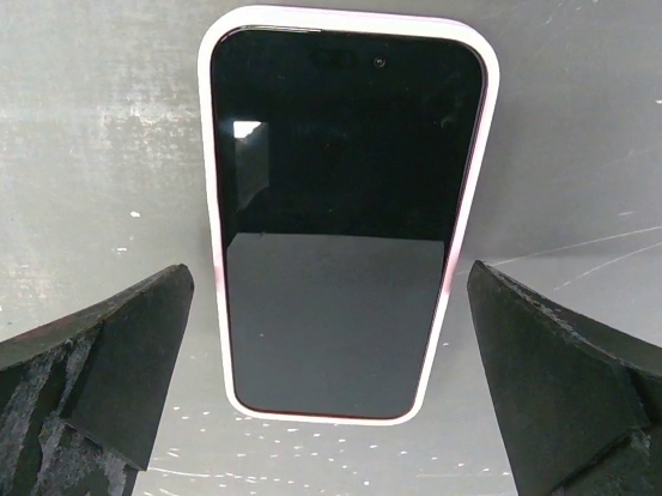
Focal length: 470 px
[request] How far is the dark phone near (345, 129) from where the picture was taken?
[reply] 125 millimeters.
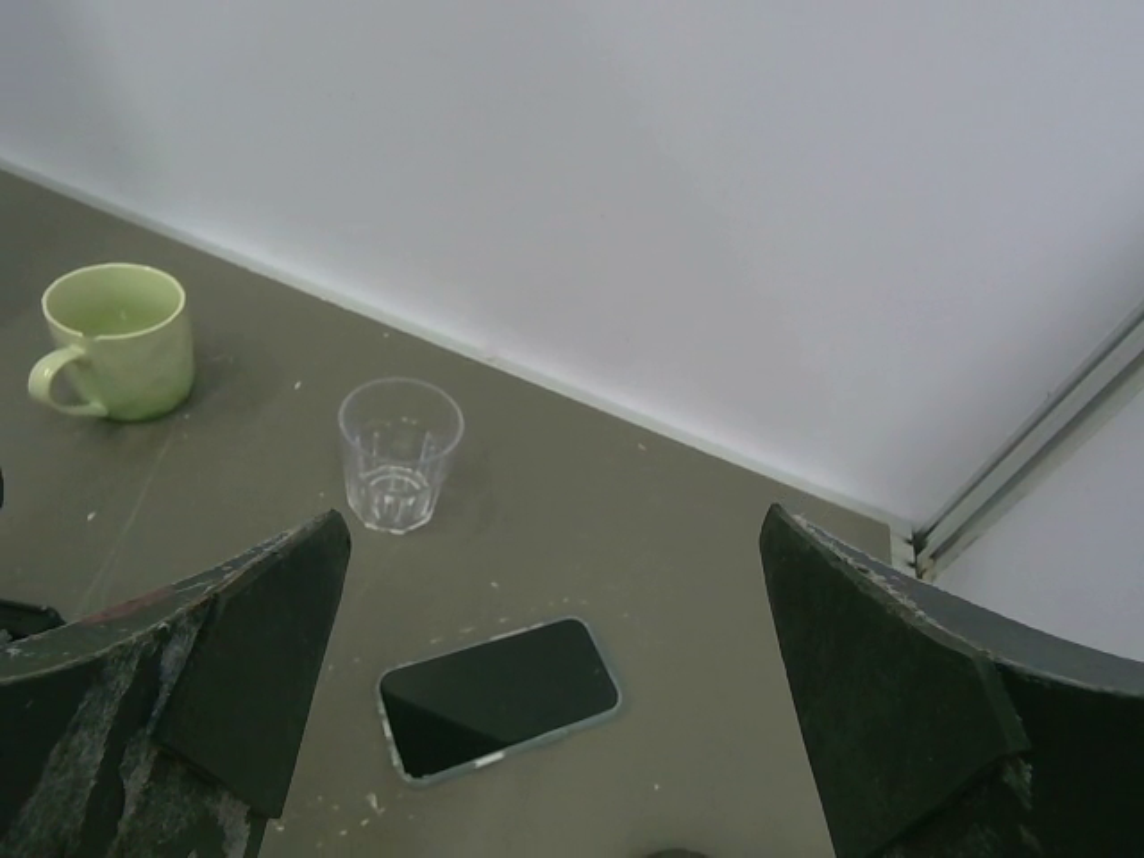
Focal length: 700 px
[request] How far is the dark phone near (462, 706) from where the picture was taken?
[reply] 433 millimeters.
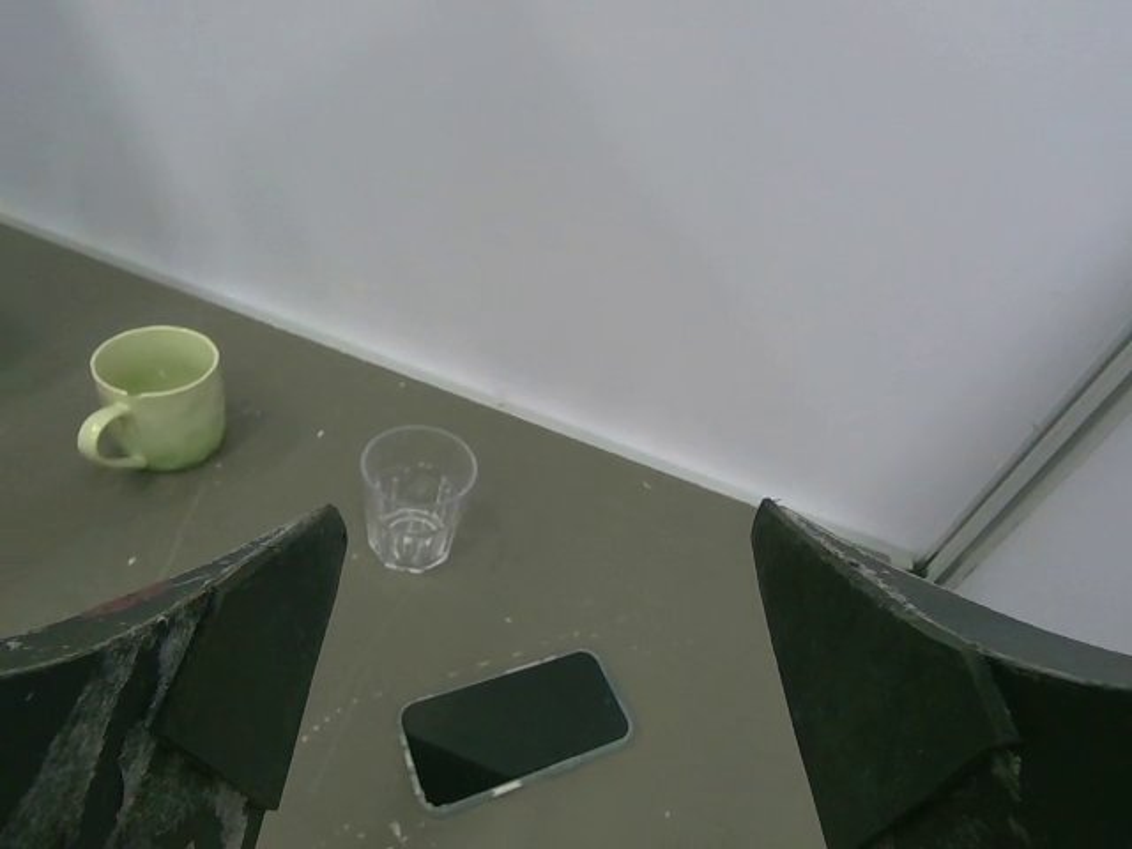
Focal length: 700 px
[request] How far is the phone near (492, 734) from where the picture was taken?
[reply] 453 millimeters.
